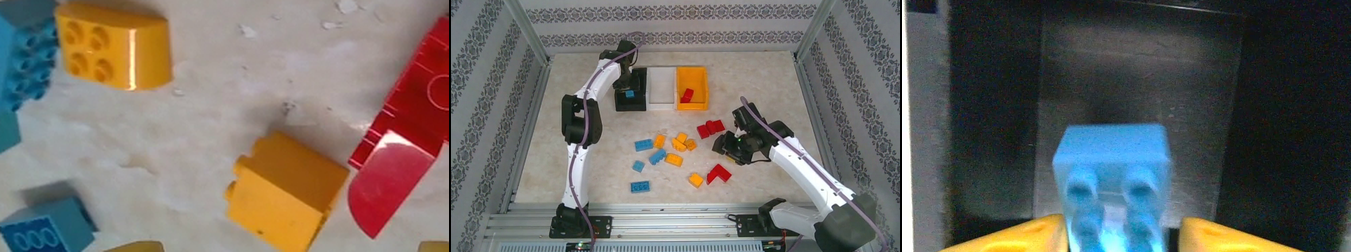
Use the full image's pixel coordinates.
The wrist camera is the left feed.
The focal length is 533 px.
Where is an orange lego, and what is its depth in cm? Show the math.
Position in the image: (287, 193)
Endpoints: (234, 164), (327, 217)
Size in pixels = √((327 − 234)² + (217 − 164)²) = 107 px
Actual size ≈ 4.4 cm
Distance from the camera = focal length × actual size / size in pixels = 533 × 4.4 / 107 = 21.9 cm
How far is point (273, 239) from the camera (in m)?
0.22
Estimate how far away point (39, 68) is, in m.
0.28
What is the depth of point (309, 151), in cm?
23.5
